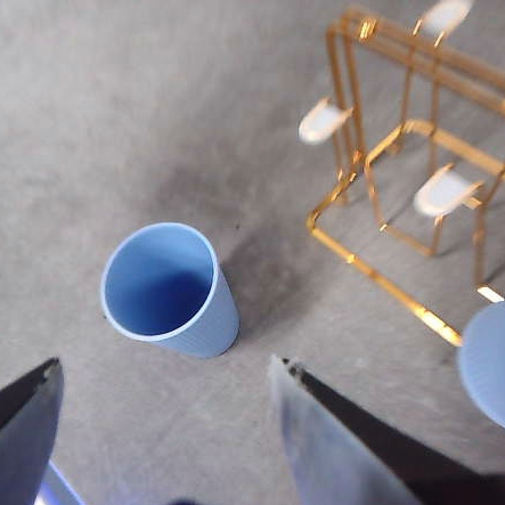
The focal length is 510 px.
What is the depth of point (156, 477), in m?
0.393
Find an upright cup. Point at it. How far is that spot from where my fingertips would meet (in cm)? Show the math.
Where the fingertips would meet: pixel (177, 371), depth ≈ 13.4 cm
Upright cup: pixel (167, 291), depth ≈ 41.6 cm
Ahead = object depth - fingertip depth = 41.6 - 13.4 = 28.2 cm
Right of the fingertips ≈ -0.9 cm
Down from the fingertips ≈ -1.0 cm
Straight-line distance = √(ahead² + right² + down²) = √(28.2² + (-0.9)² + (-1.0)²) = 28.2 cm
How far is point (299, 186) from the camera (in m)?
0.449
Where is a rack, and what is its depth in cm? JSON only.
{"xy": [447, 193], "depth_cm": 25.6}
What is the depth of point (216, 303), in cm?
32.9
